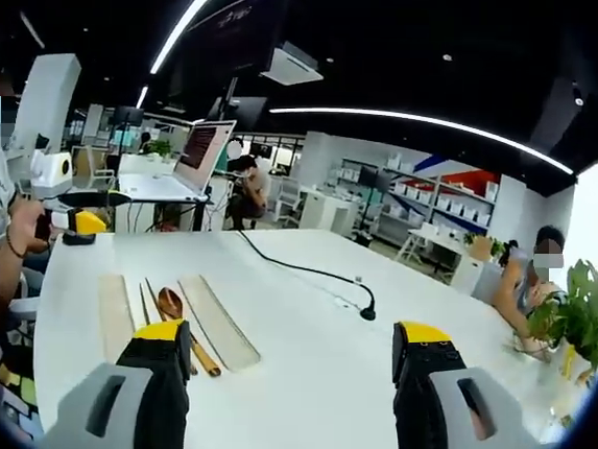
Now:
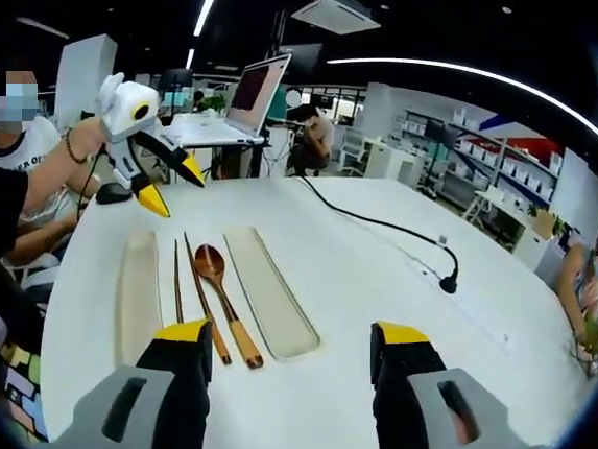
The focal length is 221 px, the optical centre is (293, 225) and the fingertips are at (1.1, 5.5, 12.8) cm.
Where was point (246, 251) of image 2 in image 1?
[198, 293]
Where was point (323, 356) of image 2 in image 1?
[264, 369]
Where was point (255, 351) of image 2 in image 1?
[213, 364]
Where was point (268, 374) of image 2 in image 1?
[224, 382]
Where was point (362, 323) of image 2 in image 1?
[293, 344]
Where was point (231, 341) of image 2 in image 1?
[195, 358]
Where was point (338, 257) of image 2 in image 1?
[271, 298]
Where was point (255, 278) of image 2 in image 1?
[207, 314]
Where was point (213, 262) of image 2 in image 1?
[173, 302]
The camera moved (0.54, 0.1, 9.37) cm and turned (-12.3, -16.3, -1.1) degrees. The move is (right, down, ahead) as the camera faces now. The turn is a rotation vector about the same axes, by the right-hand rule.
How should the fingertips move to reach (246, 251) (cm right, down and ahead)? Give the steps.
Match in image 1: (198, 293)
Lens distortion: too large to triangulate
Estimated depth ≈ 32.5 cm
Right of the camera = (x - centre x) × depth / focal length = (246 - 293) × 32.5 / 221 = -6.9 cm
Down from the camera = (y - centre y) × depth / focal length = (251 - 225) × 32.5 / 221 = 3.8 cm
From the fingertips = (right, down, depth) - fingertips = (-6.9, 3.8, 32.5) - (1.1, 5.5, 12.8) = (-8.0, -1.7, 19.7) cm
Is that point where the fingertips would close? no
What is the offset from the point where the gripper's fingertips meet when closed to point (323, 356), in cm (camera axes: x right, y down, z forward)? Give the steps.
Match in image 1: (264, 369)
Lens distortion: too large to triangulate
Estimated depth ≈ 19.3 cm
Right of the camera ≈ 3.0 cm
Down from the camera ≈ 13.3 cm
From the fingertips = (right, down, depth) - fingertips = (3.0, 13.3, 19.3) - (1.1, 5.5, 12.8) = (1.9, 7.8, 6.5) cm
Is that point where the fingertips would close? no
